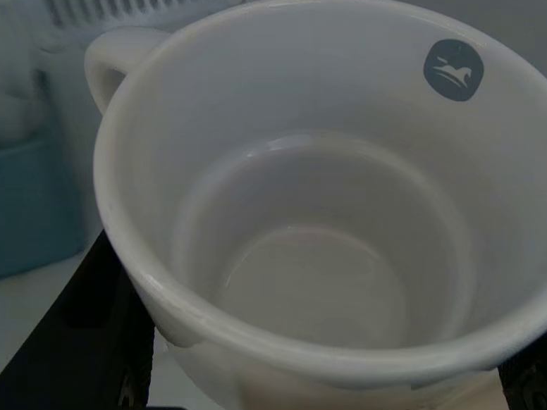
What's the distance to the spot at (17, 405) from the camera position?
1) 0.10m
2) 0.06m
2)

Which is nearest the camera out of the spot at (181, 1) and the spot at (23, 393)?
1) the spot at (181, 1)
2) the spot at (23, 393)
2)

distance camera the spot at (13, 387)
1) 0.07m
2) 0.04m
1)

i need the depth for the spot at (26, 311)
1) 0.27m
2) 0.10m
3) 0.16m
1)

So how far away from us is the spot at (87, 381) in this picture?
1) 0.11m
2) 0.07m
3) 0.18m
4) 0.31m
2)

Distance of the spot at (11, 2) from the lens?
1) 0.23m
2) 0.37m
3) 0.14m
1)

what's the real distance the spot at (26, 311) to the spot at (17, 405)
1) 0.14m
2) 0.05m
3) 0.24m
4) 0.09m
3)

